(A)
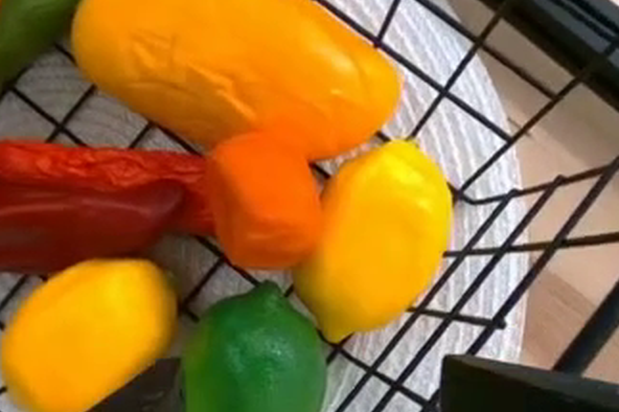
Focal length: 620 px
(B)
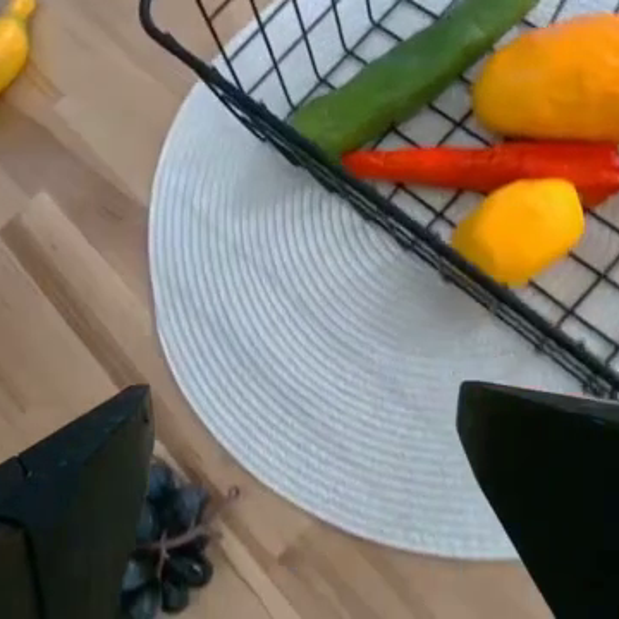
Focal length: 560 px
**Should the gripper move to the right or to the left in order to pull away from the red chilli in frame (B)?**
Left

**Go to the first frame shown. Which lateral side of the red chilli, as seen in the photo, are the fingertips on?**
Right

